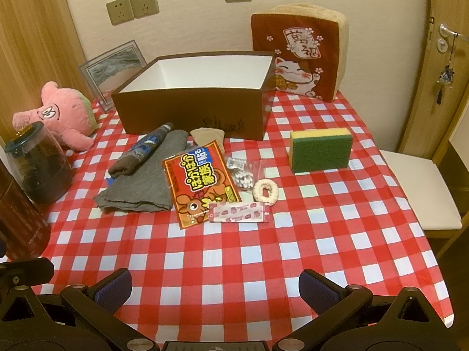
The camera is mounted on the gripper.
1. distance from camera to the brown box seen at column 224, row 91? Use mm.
Roughly 446 millimetres.
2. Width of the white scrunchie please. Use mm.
Around 40 millimetres, I'd say.
